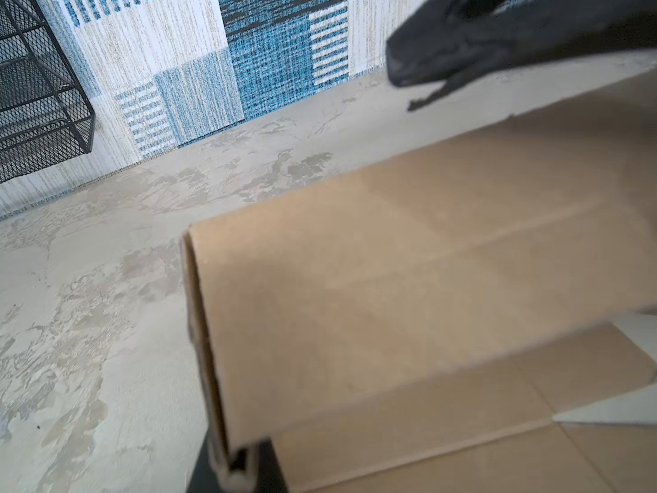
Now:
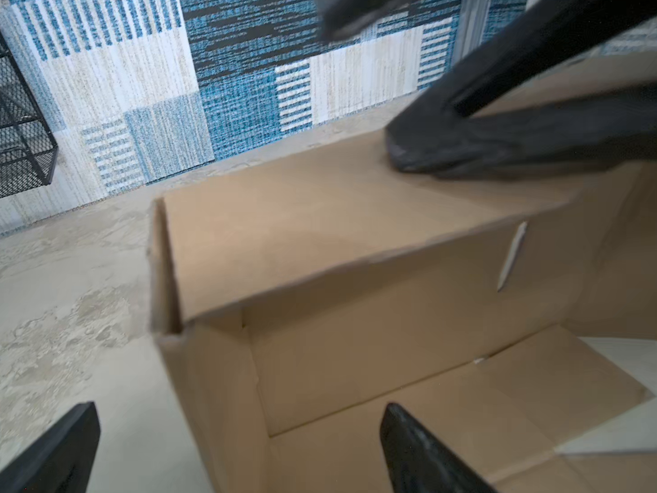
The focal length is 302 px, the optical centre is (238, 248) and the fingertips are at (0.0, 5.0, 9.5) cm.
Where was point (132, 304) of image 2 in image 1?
[167, 264]
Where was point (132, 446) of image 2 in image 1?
[171, 381]
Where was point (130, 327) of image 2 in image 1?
[166, 284]
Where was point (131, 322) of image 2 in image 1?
[167, 280]
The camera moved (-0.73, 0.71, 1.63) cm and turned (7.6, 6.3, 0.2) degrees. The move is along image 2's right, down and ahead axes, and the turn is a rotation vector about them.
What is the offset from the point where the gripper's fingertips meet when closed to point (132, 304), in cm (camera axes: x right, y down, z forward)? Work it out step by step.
In image 1: (167, 264)
Lens distortion: small
Corrected for the turn = (167, 264) rotated by (-7.6, -6.3, -0.2) degrees = (129, 306)
Disparity in x = 129 − 132 = -3 px, too small to triangulate
Depth by eye ≈ 27.9 cm
Right of the camera ≈ -9.8 cm
Down from the camera ≈ 4.9 cm
From the fingertips = (right, down, depth) − fingertips = (-9.8, 4.9, 27.9) − (0.0, 5.0, 9.5) = (-9.8, -0.1, 18.4) cm
If I closed now, would that point be between the fingertips? no
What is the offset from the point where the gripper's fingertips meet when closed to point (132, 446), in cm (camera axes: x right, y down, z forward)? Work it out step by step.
In image 1: (171, 381)
Lens distortion: small
Corrected for the turn = (171, 381) rotated by (-7.6, -6.3, -0.2) degrees = (129, 438)
Disparity in y = 438 − 446 = -8 px, too small to triangulate
Depth by eye ≈ 18.1 cm
Right of the camera ≈ -6.4 cm
Down from the camera ≈ 11.1 cm
From the fingertips = (right, down, depth) − fingertips = (-6.4, 11.1, 18.1) − (0.0, 5.0, 9.5) = (-6.4, 6.1, 8.6) cm
If I closed now, would that point be between the fingertips? no
